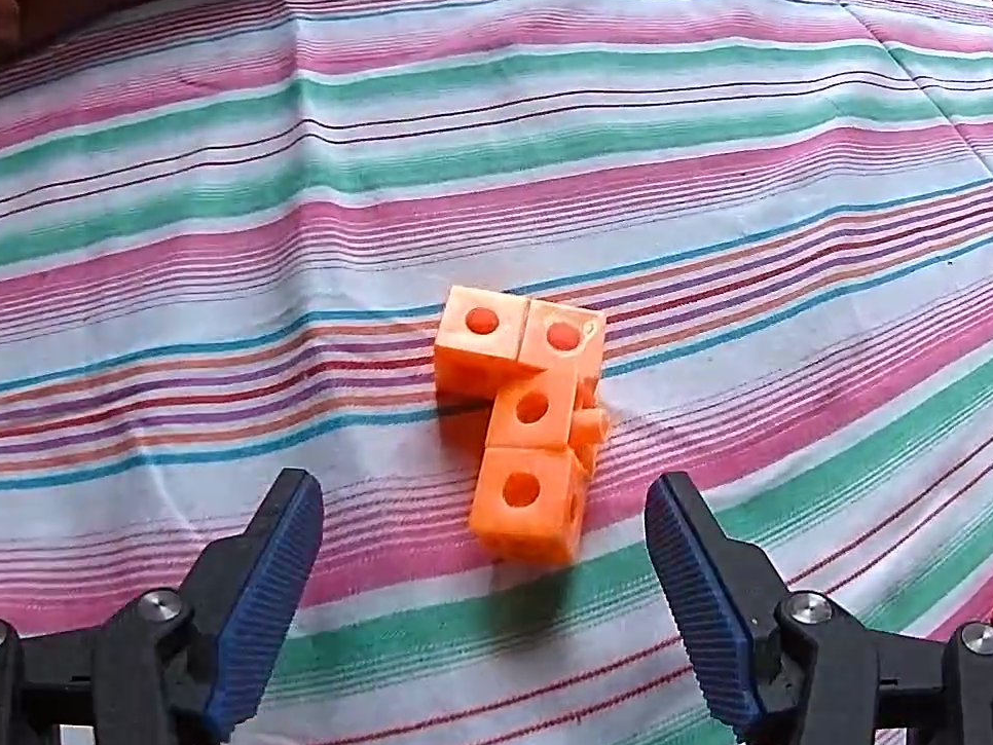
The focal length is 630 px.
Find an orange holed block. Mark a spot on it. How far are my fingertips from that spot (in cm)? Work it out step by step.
Where the fingertips would meet: pixel (481, 477), depth: about 13.1 cm
Orange holed block: pixel (478, 339), depth: about 14.5 cm
Forward = object depth - fingertip depth = 14.5 - 13.1 = 1.4 cm
Right of the fingertips: about -0.1 cm
Down from the fingertips: about -2.9 cm
Straight-line distance = sqrt(forward^2 + right^2 + down^2) = sqrt(1.4^2 + (-0.1)^2 + (-2.9)^2) = 3.2 cm
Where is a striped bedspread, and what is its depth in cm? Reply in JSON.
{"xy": [44, 330], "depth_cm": 15.0}
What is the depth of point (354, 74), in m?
0.22
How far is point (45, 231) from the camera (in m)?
0.17
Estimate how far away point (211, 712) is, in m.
0.06
